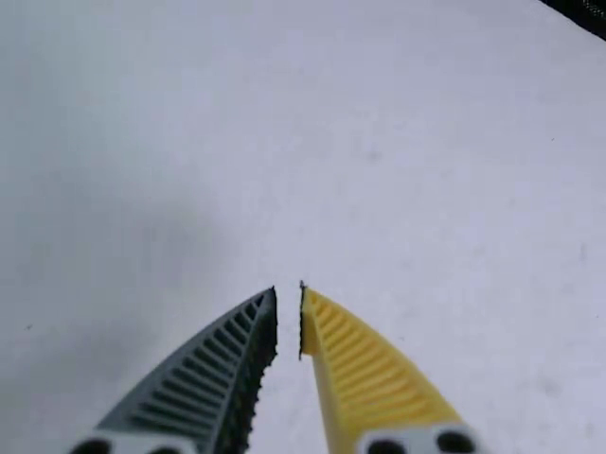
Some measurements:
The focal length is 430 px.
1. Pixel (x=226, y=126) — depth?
0.20 meters
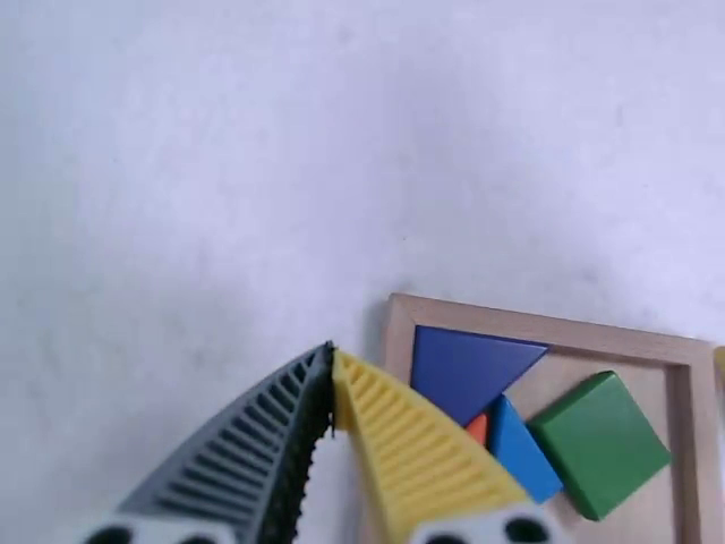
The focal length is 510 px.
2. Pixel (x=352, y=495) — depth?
0.16 meters
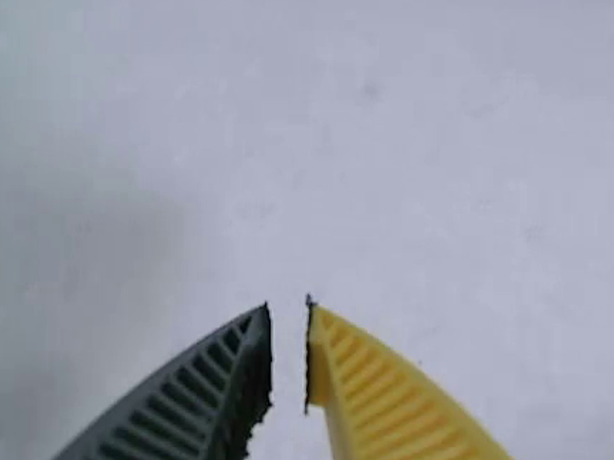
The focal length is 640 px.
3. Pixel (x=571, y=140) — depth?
0.22 meters
